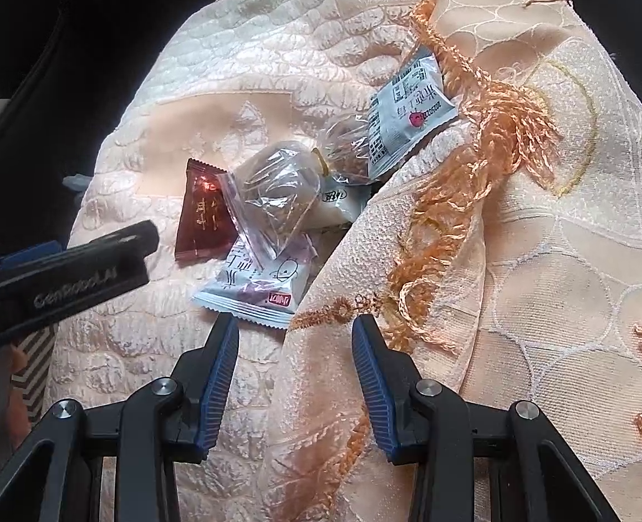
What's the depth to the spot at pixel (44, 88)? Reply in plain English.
The scene depth at the spot at pixel (44, 88) is 337 mm.

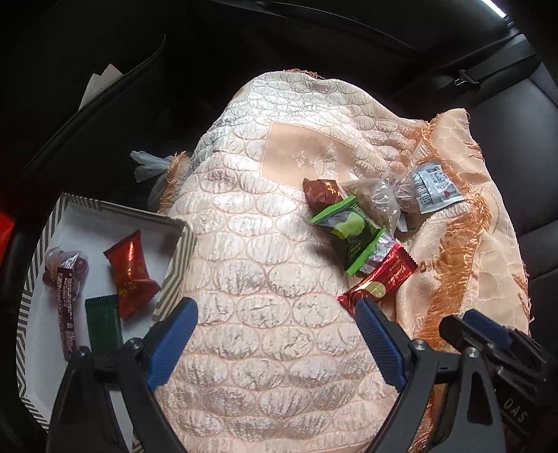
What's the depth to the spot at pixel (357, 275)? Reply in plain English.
The scene depth at the spot at pixel (357, 275) is 203 mm.

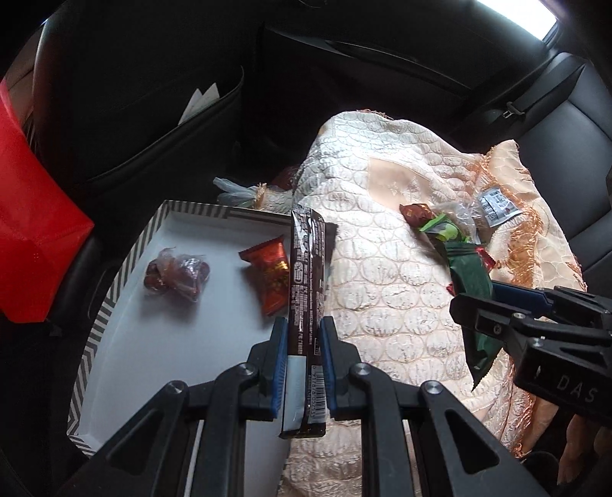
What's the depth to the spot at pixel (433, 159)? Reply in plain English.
The scene depth at the spot at pixel (433, 159) is 407 mm.

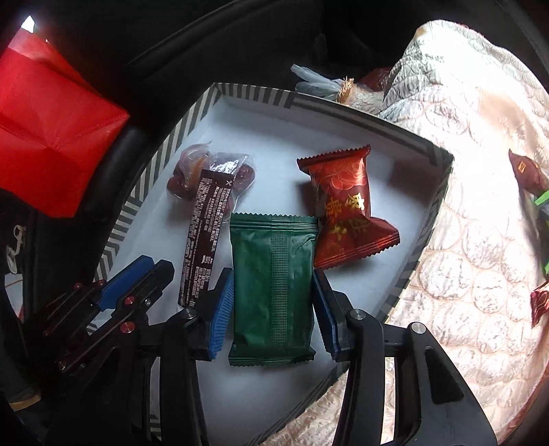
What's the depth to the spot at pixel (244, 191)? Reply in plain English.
The scene depth at the spot at pixel (244, 191) is 168 mm.

